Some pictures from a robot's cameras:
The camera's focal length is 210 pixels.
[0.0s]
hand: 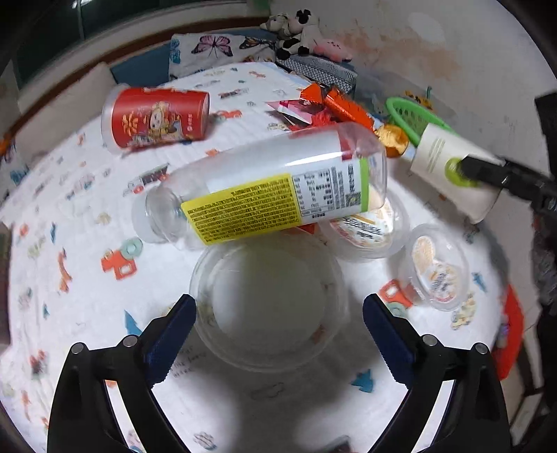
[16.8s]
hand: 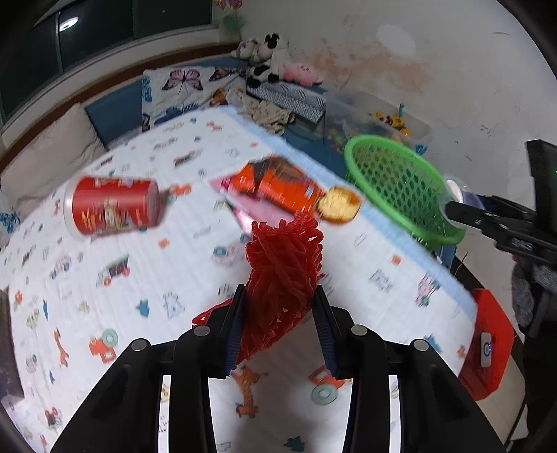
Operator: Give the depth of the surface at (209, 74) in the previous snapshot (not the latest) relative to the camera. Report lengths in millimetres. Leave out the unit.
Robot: 353
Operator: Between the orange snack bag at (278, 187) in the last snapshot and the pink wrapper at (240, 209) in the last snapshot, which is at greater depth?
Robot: pink wrapper
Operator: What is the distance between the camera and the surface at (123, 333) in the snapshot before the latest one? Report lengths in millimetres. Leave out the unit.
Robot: 114
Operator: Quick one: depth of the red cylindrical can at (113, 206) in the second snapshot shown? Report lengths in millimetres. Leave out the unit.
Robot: 180
